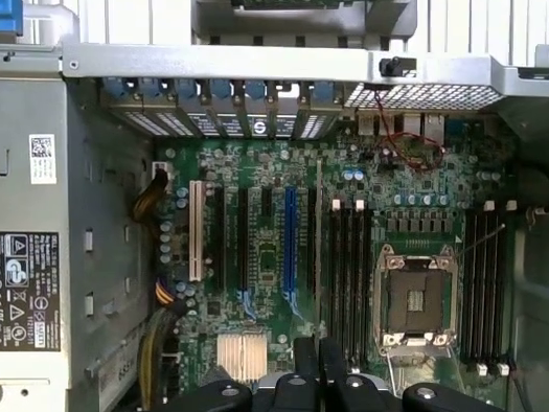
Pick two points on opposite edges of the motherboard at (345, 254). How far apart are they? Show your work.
Physical span ≈ 30.5 cm
Endpoints: (157, 246), (497, 261)
Apparent span = √((497 − 157)² + (261 − 246)²) = 340 px
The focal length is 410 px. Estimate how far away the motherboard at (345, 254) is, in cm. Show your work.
Depth = focal length × physical span ÷ apparent span = 410 × 30.5 ÷ 340 = 36.8 cm
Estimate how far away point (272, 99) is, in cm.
25.4
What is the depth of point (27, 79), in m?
0.210
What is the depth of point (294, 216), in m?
0.359
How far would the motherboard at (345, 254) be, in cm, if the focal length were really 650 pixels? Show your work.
Depth = focal length × physical span ÷ apparent span = 650 × 30.5 ÷ 340 = 58.3 cm
